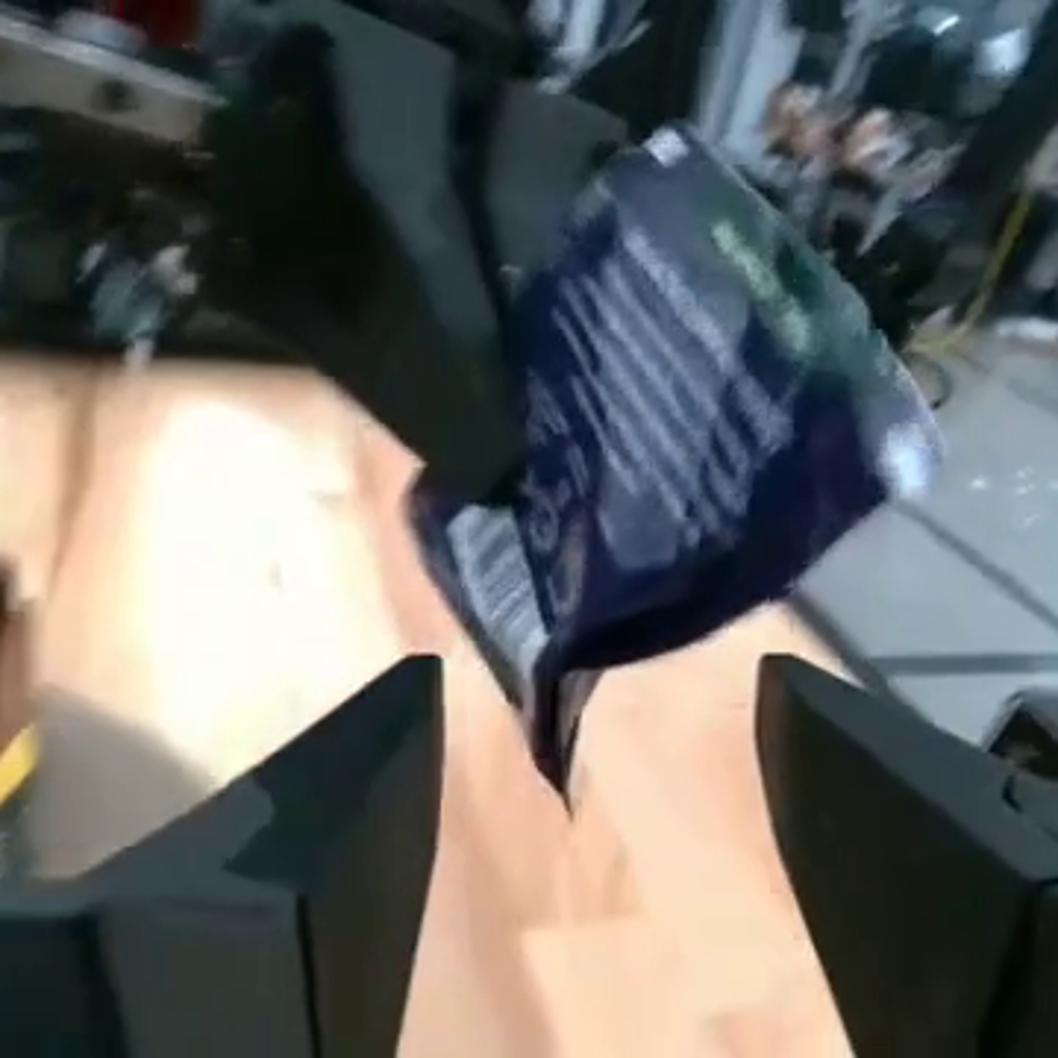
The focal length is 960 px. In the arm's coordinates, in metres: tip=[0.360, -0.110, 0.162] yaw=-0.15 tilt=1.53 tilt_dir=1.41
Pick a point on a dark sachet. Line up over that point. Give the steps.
Dark sachet: pixel (730, 424)
Spot straight below the gripper: (607, 703)
Gap right in the image ≈ 0.007 m
Gap up in the image ≈ 0.007 m
Image right, in the arm's axes = (cos(yaw), sin(yaw)) = (cos(-0.15), sin(-0.15)) = (0.989, -0.149)
Image up, in the arm's axes = (-sin(yaw), cos(yaw)) = (0.149, 0.989)
Move = gap right × image right + gap up × image up = 0.007 × (0.989, -0.149) + 0.007 × (0.149, 0.989) = (0.008, 0.006) m
New position = tip + move = (0.360, -0.110) + (0.008, 0.006) = (0.368, -0.104) m
Distance to move = √(0.008² + 0.006²) = 0.010 m
Already lined up (within 0.02 m)? 0.010 < 0.02, so yes
